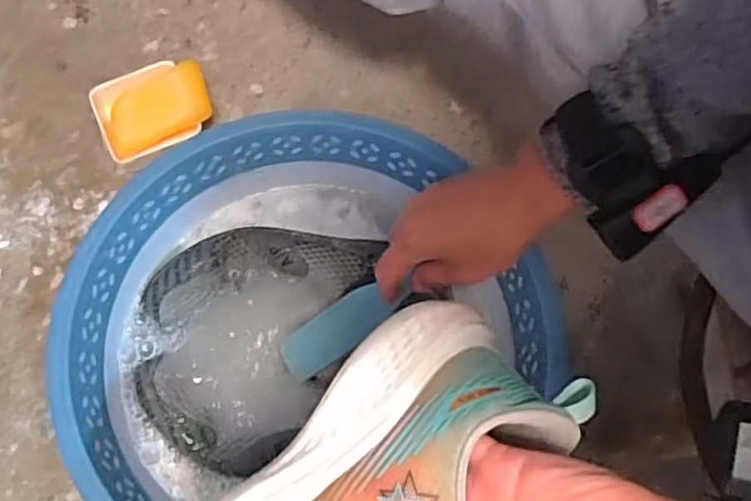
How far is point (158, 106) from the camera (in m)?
0.61
